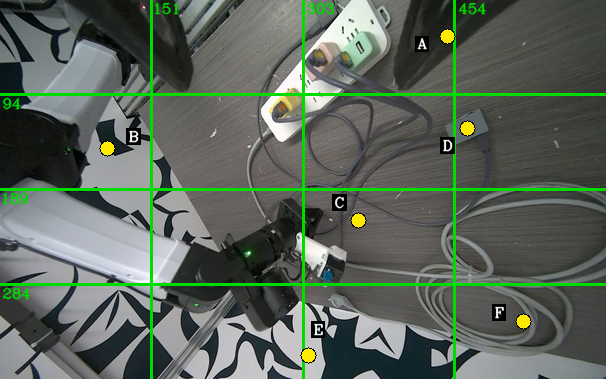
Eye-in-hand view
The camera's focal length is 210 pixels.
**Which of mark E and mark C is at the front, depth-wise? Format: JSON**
{"estimate": "mark C"}

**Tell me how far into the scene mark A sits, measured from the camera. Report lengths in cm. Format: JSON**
{"estimate_cm": 6.5}

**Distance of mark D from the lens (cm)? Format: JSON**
{"estimate_cm": 27.7}

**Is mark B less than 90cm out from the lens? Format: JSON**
{"estimate": true}

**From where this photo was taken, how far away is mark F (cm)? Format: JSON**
{"estimate_cm": 36.5}

